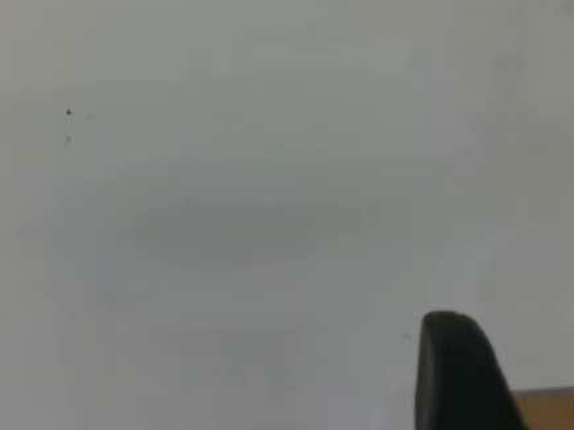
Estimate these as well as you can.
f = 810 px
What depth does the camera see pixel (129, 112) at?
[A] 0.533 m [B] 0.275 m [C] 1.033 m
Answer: A
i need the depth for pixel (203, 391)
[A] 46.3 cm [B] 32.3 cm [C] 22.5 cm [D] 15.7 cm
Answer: A
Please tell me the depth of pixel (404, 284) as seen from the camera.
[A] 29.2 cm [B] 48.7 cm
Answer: B
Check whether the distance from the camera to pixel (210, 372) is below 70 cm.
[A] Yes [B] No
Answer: A
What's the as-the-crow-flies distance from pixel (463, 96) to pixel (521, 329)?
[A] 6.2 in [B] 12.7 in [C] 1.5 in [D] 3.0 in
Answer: A
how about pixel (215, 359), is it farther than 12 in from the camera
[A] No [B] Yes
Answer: B
